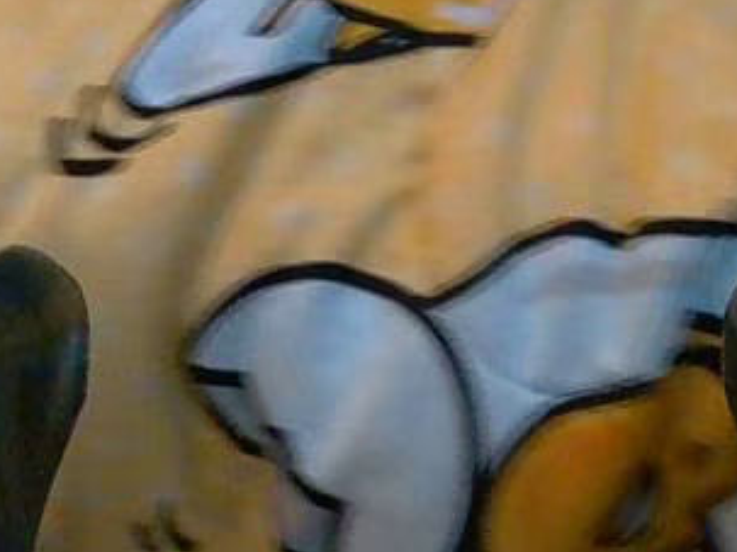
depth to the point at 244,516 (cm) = 28.8
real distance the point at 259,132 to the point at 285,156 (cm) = 1.2
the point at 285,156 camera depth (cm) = 28.4
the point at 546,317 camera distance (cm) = 26.4
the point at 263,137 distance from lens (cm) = 28.7
